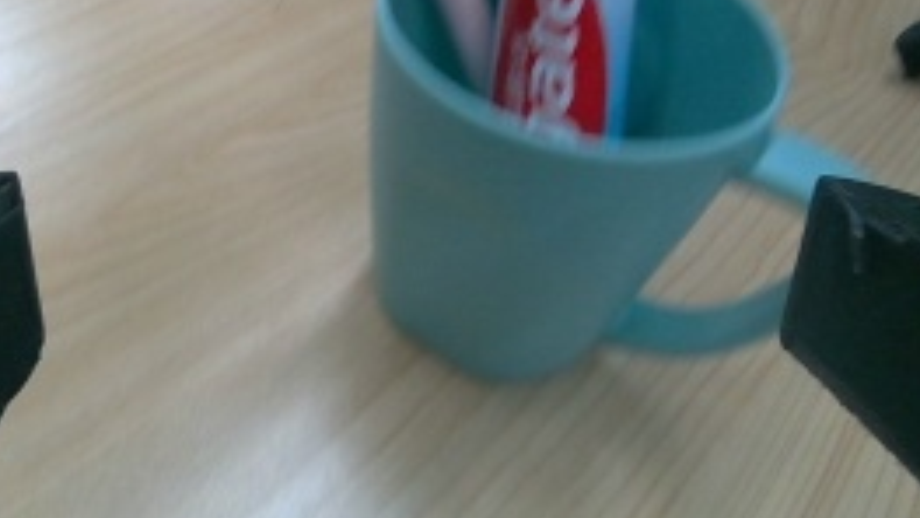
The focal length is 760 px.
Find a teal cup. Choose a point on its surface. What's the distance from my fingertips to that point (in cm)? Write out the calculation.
Where the fingertips would meet: at (431, 223), depth ≈ 11.2 cm
Teal cup: at (529, 222), depth ≈ 15.6 cm
Ahead = object depth − fingertip depth = 15.6 − 11.2 = 4.4 cm
Right of the fingertips ≈ 2.4 cm
Down from the fingertips ≈ 0.0 cm
Total distance = √(ahead² + right² + down²) = √(4.4² + 2.4² + 0.0²) = 5.0 cm
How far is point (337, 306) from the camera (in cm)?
23.0
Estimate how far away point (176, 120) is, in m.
0.276
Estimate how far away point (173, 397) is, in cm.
20.7
